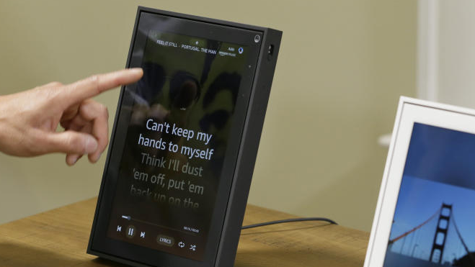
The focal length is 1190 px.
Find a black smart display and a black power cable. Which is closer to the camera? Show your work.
Black smart display: at (185, 145), depth ≈ 116.4 cm
Black power cable: at (287, 221), depth ≈ 135.9 cm
Depths: 116.4 < 135.9
Closer: black smart display
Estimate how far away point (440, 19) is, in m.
1.694
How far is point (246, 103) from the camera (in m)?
1.135
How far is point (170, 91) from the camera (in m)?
1.172
